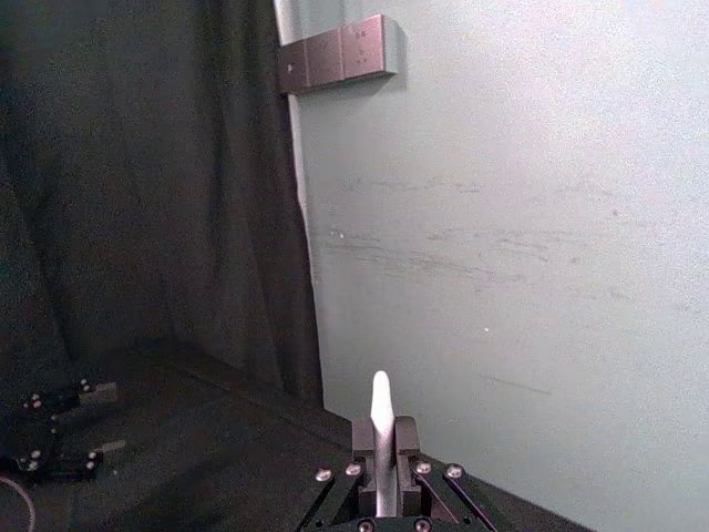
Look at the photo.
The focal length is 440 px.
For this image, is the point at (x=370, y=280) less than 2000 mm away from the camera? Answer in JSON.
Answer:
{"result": true}
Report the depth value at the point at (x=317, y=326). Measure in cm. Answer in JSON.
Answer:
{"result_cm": 102}
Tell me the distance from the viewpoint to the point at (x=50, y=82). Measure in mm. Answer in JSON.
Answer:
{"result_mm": 693}
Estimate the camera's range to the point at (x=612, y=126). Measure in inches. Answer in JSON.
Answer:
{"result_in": 22}
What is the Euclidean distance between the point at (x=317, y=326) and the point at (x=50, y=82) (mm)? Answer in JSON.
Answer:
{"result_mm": 677}
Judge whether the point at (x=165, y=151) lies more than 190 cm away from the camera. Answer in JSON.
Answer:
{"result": false}
